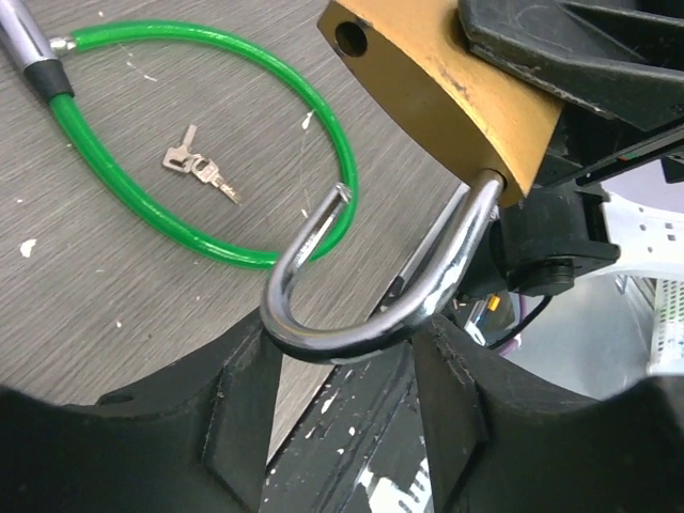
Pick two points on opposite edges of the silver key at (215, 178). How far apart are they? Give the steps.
Actual size: about 4.4 cm
Edge pixels: (191, 157), (241, 200)
Size in pixels = sqrt((241 - 191)^2 + (200 - 157)^2) = 66 px
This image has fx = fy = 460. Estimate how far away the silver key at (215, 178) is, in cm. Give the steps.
Depth = focal length * actual size / size in pixels = 460 * 4.4 / 66 = 30.7 cm
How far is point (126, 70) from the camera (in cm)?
31.0
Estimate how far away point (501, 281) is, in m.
0.392
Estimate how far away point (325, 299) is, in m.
0.356
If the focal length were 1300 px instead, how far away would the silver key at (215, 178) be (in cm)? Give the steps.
Depth = focal length * actual size / size in pixels = 1300 * 4.4 / 66 = 86.7 cm
